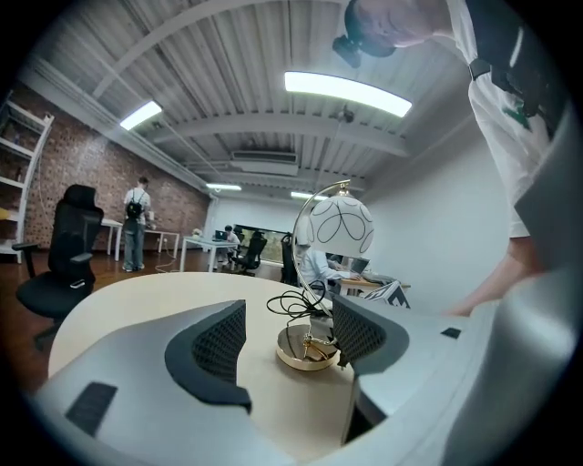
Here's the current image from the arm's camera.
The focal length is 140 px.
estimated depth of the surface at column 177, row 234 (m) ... 3.33
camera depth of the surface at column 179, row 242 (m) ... 4.30
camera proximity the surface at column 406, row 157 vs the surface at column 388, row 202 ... surface at column 406, row 157
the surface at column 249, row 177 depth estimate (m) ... 4.61
